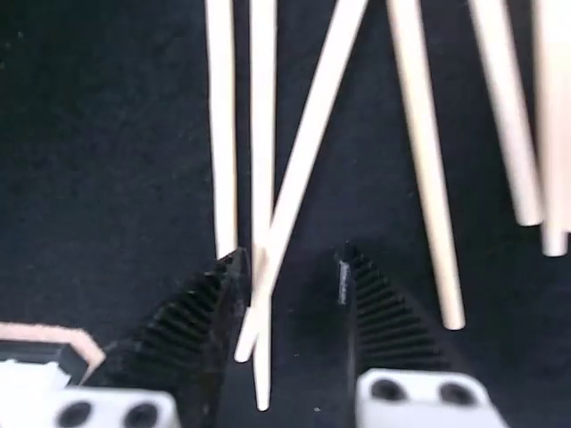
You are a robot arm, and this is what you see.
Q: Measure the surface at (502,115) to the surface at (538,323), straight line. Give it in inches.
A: 3.3 in
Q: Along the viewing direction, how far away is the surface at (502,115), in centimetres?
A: 11.2 cm
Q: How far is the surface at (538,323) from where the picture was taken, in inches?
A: 5.9 in
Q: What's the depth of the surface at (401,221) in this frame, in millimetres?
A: 130 mm
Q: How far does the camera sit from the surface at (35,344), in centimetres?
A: 15.0 cm
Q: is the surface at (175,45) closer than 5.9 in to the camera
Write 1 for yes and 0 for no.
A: 1
